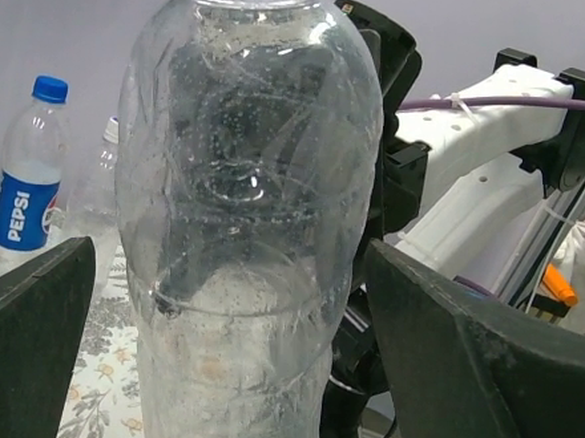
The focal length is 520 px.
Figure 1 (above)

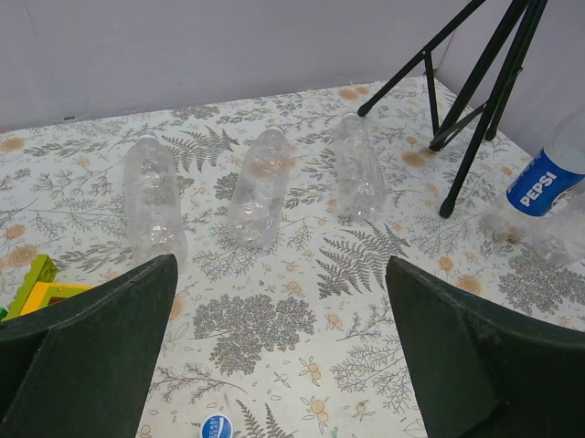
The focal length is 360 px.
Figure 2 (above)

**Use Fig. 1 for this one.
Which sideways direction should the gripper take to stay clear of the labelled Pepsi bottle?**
right

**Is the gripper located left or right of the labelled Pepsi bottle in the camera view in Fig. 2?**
left

